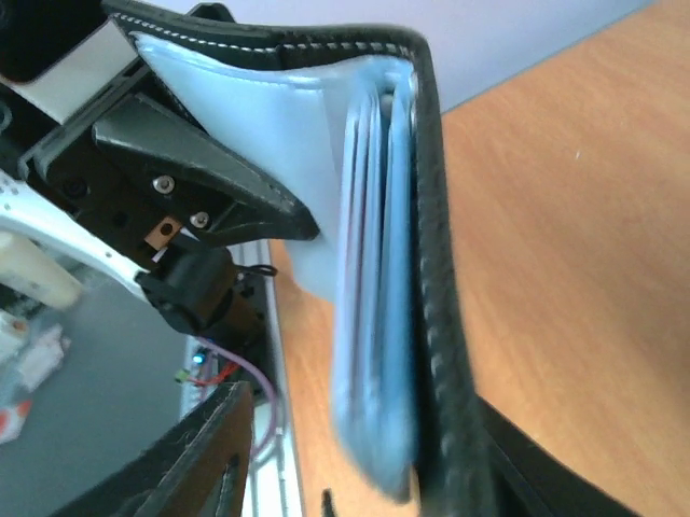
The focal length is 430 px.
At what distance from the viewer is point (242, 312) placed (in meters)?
0.470

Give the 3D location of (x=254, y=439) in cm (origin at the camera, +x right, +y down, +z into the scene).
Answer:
(-8.7, 18.5, 42.1)

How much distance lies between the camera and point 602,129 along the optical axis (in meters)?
0.481

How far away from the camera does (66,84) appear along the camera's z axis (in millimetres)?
138

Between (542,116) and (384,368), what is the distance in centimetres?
56.7

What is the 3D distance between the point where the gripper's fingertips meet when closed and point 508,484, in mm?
44

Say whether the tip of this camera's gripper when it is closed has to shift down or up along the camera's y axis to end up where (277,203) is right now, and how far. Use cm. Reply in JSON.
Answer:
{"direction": "up", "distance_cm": 4.8}

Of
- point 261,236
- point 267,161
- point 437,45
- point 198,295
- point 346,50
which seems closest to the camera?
point 346,50

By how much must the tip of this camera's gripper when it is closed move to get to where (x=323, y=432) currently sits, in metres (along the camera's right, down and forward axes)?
(-0.017, 0.132, 0.301)

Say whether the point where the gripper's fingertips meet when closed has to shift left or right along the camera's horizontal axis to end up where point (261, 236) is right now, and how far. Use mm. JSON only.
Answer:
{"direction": "left", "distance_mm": 28}

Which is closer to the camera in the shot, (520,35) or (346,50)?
(346,50)

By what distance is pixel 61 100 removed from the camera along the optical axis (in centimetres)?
14.1

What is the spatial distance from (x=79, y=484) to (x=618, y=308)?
1.932 ft

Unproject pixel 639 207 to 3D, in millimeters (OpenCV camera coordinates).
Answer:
(285, -46, 401)

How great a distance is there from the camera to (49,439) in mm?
548

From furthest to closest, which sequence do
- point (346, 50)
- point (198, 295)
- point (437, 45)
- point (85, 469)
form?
point (437, 45) > point (85, 469) > point (198, 295) > point (346, 50)

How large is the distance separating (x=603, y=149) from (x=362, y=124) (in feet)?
1.576

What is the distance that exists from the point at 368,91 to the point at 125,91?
3.70 inches

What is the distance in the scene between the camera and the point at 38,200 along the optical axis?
40.7cm

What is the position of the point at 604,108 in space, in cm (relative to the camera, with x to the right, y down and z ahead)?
(31.2, -17.5, 49.9)

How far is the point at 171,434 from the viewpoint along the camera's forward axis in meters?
0.067

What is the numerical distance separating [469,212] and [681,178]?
200 mm

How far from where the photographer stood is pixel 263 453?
0.408 meters

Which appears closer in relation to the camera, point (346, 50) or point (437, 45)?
point (346, 50)

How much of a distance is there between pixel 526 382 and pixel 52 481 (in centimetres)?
54.6

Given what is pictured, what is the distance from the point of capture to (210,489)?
72 millimetres

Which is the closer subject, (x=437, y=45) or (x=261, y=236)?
(x=261, y=236)
